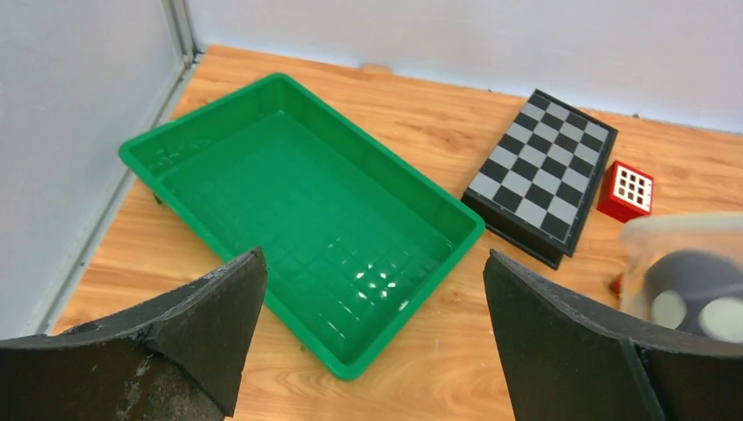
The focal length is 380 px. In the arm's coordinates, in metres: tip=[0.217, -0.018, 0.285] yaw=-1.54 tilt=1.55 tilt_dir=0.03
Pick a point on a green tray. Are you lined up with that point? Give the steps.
Green tray: at (277, 179)
Where the gripper would land, going straight down: (336, 405)
Offset right in the image ≈ -0.099 m
Offset up in the image ≈ 0.271 m
Image right, in the arm's axes = (cos(yaw), sin(yaw)) = (cos(-1.54), sin(-1.54)) = (0.031, -1.000)
Image up, in the arm's axes = (-sin(yaw), cos(yaw)) = (1.000, 0.031)
Move = offset right * image right + offset up * image up = -0.099 * (0.031, -1.000) + 0.271 * (1.000, 0.031) = (0.268, 0.107) m
New position = tip + move = (0.217, -0.018) + (0.268, 0.107) = (0.485, 0.089) m
Length of the move = sqrt(0.268^2 + 0.107^2) = 0.289 m
Lined up (within 0.02 m)? 0.289 >= 0.02, so no
